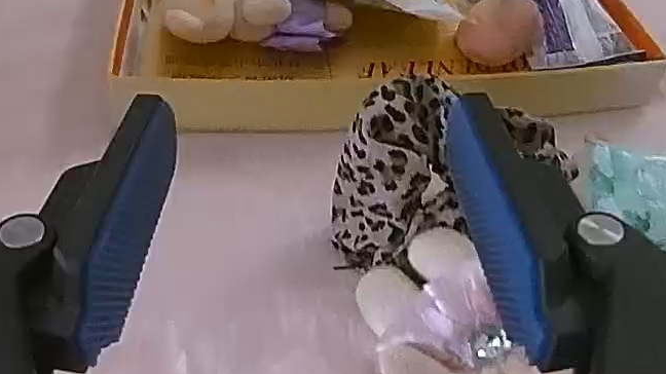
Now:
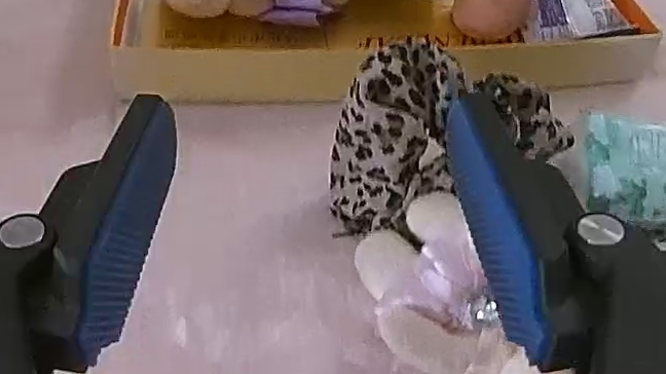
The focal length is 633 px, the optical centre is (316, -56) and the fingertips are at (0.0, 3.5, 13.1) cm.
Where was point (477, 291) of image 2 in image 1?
[478, 329]
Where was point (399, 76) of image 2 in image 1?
[402, 112]
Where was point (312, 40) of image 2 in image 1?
[315, 66]
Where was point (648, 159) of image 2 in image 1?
[652, 192]
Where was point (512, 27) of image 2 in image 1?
[517, 52]
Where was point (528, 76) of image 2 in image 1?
[533, 109]
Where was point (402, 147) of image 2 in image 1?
[405, 184]
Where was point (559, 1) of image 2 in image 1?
[565, 26]
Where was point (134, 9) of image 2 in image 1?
[134, 33]
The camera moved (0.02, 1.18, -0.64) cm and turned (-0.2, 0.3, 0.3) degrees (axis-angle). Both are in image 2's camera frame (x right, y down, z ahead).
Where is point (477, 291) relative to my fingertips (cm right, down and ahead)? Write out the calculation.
Same point in image 1: (478, 329)
Lens distortion: too large to triangulate
Depth: about 19.2 cm
Right of the camera: about 5.6 cm
Down from the camera: about 12.1 cm
From the fingertips = (right, down, depth) - fingertips = (5.6, 12.1, 19.2) - (0.0, 3.5, 13.1) = (5.6, 8.6, 6.1) cm
Between the fingers? no
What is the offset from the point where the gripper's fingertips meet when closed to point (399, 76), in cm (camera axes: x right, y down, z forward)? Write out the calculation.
Same point in image 1: (402, 112)
Lens distortion: too large to triangulate
Depth: about 23.7 cm
Right of the camera: about 3.2 cm
Down from the camera: about 5.1 cm
From the fingertips = (right, down, depth) - fingertips = (3.2, 5.1, 23.7) - (0.0, 3.5, 13.1) = (3.2, 1.6, 10.6) cm
Between the fingers? no
